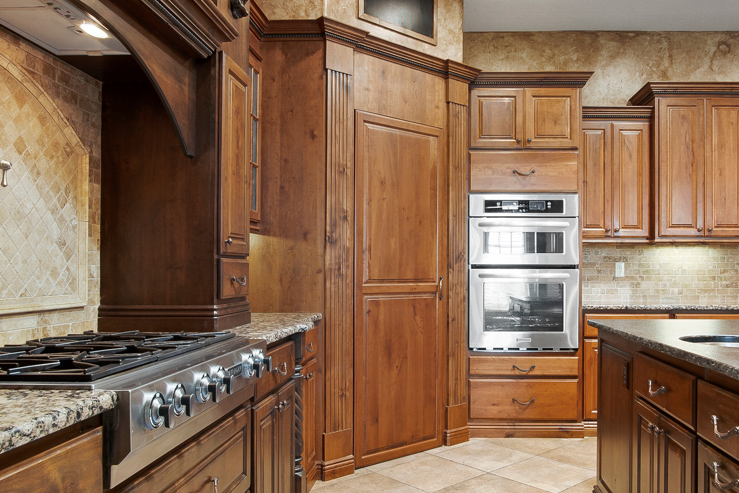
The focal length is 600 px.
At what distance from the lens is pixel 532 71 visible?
4439mm

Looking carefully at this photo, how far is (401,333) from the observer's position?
12.0 ft

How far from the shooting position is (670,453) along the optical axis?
5.94 ft

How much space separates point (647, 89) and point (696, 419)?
3.40 m

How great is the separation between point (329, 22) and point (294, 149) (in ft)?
2.31

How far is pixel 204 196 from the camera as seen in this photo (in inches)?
93.8

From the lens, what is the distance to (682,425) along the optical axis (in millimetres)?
1718

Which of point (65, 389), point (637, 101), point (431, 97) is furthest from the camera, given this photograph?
point (637, 101)

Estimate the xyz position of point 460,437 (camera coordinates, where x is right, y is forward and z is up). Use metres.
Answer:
(0.60, 3.91, -1.25)

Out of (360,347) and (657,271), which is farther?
(657,271)

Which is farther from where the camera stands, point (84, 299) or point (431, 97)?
point (431, 97)

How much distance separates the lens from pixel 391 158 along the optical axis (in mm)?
3624

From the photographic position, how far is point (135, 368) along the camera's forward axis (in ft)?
4.65

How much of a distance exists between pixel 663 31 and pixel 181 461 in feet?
16.2

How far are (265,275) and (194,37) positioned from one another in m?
1.49

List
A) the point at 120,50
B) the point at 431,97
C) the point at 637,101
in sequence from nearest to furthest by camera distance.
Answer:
the point at 120,50
the point at 431,97
the point at 637,101

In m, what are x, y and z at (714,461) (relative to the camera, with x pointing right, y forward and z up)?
(0.91, 1.50, -0.57)

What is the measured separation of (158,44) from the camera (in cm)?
216

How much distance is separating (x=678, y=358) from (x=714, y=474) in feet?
1.20

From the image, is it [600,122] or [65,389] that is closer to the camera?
[65,389]

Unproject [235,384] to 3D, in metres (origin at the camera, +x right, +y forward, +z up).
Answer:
(-0.38, 1.79, -0.40)

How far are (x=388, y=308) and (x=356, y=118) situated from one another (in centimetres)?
112

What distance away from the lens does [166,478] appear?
139cm
